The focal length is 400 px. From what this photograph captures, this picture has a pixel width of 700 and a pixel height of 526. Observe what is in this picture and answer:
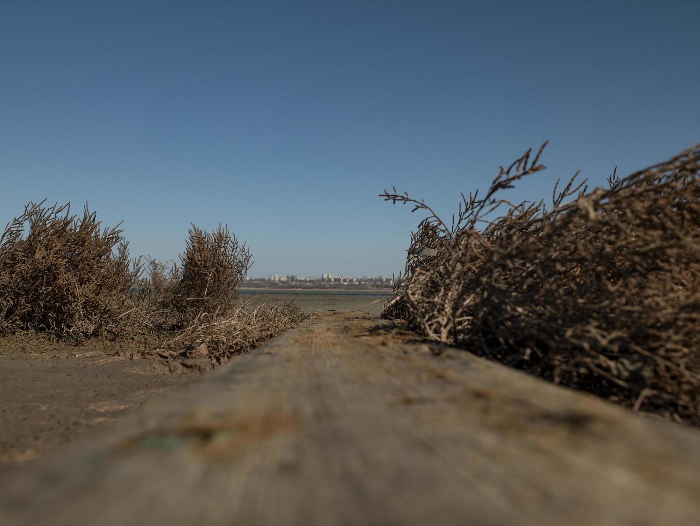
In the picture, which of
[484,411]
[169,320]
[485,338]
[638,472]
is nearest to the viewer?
[638,472]

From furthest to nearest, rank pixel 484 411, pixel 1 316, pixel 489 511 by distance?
1. pixel 1 316
2. pixel 484 411
3. pixel 489 511

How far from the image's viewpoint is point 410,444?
0.73 metres

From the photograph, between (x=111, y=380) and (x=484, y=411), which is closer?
(x=484, y=411)

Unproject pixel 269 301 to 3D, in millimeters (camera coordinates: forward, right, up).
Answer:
(10352, -2076, -983)

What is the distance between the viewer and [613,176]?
425cm

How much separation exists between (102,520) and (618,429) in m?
0.87

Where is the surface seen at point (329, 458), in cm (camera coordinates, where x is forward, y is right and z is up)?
(68, -3, -33)

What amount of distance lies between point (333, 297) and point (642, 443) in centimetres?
4573

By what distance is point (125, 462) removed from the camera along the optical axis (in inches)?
25.2

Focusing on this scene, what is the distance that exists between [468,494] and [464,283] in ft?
6.23

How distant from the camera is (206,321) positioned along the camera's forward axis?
8031 millimetres

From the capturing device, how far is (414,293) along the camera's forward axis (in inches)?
114

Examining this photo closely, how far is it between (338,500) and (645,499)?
43cm

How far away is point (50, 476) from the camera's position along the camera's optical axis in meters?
0.60

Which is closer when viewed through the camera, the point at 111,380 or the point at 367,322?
the point at 367,322

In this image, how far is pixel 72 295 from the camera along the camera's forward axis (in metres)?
7.64

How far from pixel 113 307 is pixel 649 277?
8.84 m

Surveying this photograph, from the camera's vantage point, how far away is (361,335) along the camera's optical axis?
233cm

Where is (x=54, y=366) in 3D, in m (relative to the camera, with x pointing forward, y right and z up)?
(5.31, -3.89, -1.36)

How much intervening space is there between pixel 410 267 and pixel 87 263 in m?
6.98

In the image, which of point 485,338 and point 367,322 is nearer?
point 485,338

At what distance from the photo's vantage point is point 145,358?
5840mm
